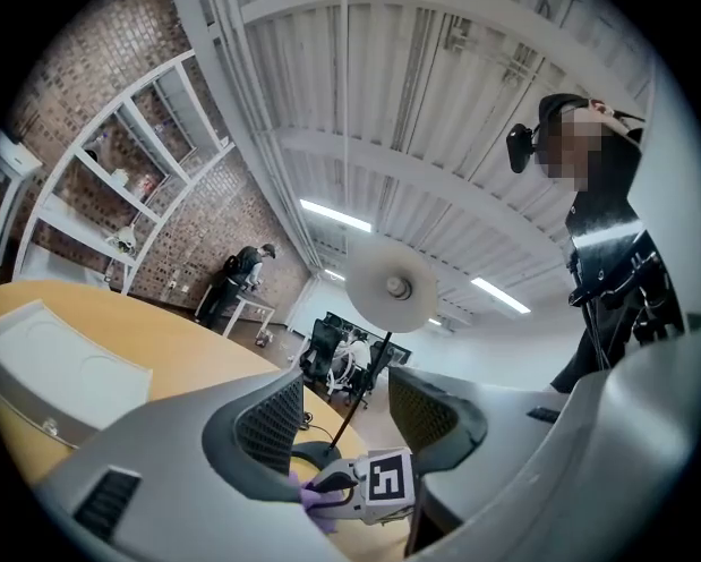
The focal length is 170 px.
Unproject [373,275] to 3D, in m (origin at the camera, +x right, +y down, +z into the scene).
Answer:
(0.035, -0.008, 0.260)

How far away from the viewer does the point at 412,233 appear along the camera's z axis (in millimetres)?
2795

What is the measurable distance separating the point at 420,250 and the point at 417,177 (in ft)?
5.763

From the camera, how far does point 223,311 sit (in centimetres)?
208.6

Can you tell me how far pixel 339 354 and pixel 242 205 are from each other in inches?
102.66

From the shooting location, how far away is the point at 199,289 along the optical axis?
6.894ft

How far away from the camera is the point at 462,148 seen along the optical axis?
1247mm

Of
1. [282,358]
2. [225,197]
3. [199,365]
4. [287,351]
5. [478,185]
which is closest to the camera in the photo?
[199,365]

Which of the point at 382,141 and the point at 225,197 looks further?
the point at 225,197

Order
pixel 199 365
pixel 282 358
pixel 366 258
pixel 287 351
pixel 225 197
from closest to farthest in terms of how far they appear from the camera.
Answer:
pixel 366 258
pixel 199 365
pixel 225 197
pixel 282 358
pixel 287 351

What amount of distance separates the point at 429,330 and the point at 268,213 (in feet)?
16.845

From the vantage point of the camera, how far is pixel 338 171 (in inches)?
88.70

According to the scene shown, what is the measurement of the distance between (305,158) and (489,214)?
102.58 inches

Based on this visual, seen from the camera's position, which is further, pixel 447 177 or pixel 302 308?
pixel 302 308

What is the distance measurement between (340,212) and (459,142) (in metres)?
1.601

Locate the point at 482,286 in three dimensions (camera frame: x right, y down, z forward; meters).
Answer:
(1.915, 0.079, 2.103)

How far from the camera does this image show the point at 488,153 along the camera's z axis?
113.7 cm

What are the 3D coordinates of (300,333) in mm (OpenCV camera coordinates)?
(-1426, 1514, 4662)

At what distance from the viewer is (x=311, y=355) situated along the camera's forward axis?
1.928m

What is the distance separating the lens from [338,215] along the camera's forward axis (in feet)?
7.408

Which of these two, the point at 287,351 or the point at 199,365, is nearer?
the point at 199,365

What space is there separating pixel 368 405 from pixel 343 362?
118.3 cm

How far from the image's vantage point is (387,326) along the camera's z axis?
261 millimetres
